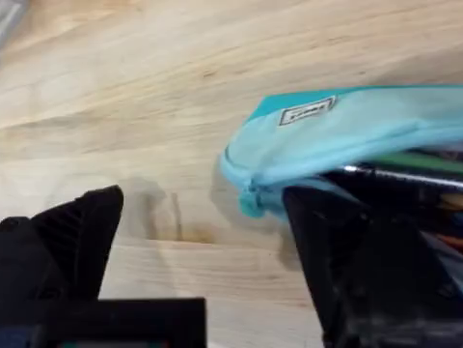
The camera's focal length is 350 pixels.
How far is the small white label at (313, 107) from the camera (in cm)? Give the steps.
Physical size ≈ 3.4 cm
Endpoints: (281, 118), (335, 101)
Apparent size = √((335 − 281)² + (118 − 101)²) = 57 px
Depth = focal length × physical size ÷ apparent size = 350 × 3.4 ÷ 57 = 20.9 cm
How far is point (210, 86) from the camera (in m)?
0.300
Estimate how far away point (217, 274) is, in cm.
30.9
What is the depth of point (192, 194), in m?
0.318
